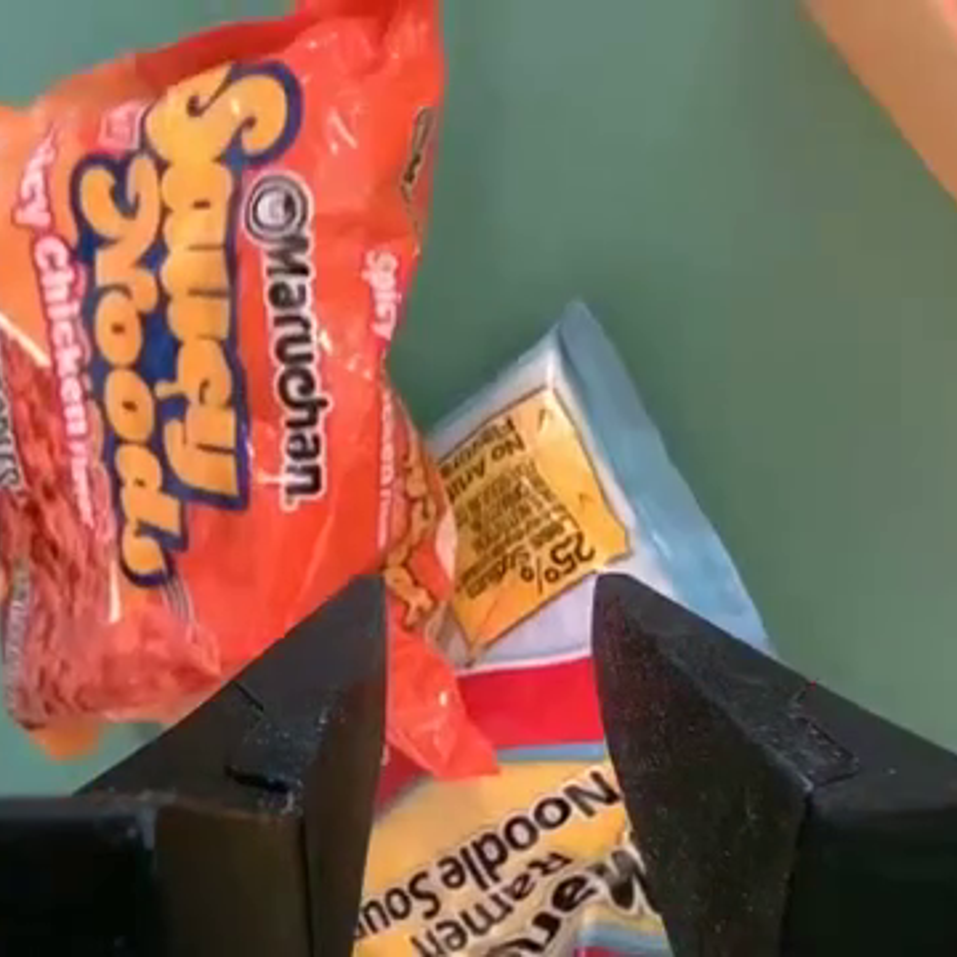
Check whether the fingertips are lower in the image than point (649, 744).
No.

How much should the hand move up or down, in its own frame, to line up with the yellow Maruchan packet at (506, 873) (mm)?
Down 71 millimeters.

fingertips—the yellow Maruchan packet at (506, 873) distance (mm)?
77 millimeters.

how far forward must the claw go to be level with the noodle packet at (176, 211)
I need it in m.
0.052 meters.

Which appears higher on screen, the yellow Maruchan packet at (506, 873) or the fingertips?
The fingertips.

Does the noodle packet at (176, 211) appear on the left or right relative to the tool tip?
Left.

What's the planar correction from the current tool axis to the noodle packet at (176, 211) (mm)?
Left 52 millimeters; up 46 millimeters.

